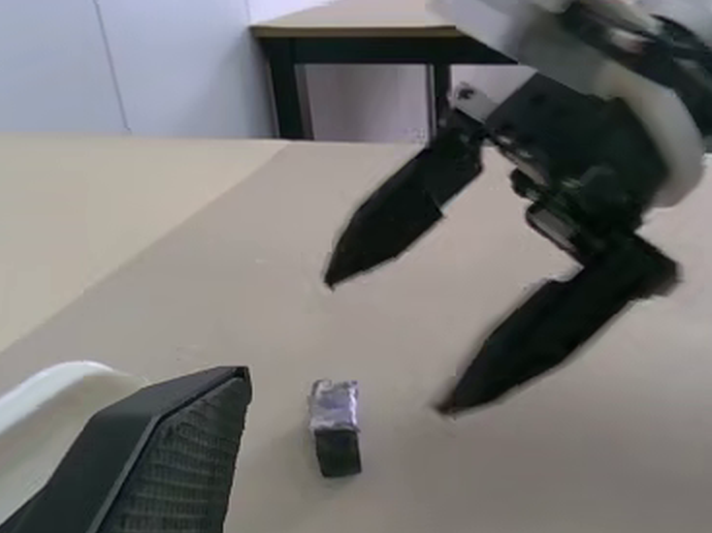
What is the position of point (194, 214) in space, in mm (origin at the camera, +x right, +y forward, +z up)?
(-105, 528, 33)

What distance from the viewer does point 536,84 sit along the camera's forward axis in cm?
24.6

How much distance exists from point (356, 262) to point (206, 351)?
104mm

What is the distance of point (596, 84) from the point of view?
204 mm

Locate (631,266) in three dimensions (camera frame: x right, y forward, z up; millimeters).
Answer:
(79, 214, 0)

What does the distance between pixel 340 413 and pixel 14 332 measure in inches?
8.10

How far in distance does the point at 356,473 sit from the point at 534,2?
16.4 cm

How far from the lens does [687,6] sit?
0.229 metres

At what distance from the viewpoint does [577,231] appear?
9.00 inches

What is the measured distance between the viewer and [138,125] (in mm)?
996

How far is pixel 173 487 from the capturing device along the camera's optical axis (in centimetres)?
7.7

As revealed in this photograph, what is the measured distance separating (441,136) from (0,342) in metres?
0.245

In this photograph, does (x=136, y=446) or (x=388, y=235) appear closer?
(x=136, y=446)

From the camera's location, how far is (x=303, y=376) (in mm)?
323

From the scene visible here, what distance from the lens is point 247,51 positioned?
121.4 cm

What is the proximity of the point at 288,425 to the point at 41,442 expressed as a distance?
16.0 cm

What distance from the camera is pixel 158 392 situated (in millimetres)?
89

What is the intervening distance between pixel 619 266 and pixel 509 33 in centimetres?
7.4

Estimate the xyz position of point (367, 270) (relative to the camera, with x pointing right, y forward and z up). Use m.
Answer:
(0.004, 0.289, -0.002)
